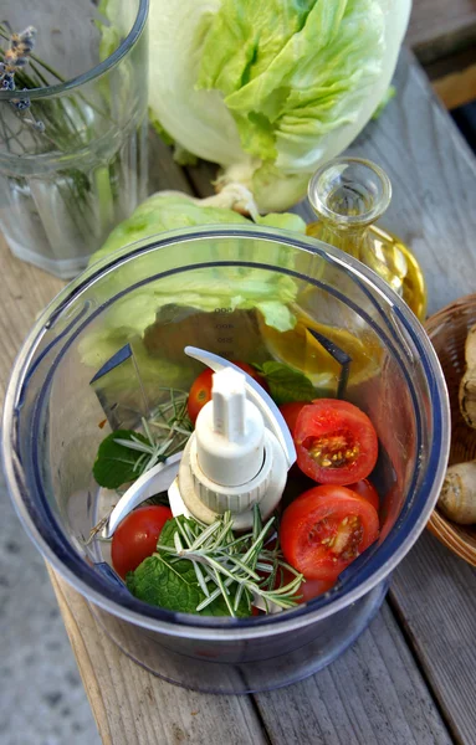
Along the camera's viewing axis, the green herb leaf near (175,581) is 17 inches out.
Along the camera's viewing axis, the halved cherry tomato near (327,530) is 17 inches out.
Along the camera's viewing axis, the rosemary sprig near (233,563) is 17 inches out.
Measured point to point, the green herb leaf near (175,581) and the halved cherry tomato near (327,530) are 2 inches apart.
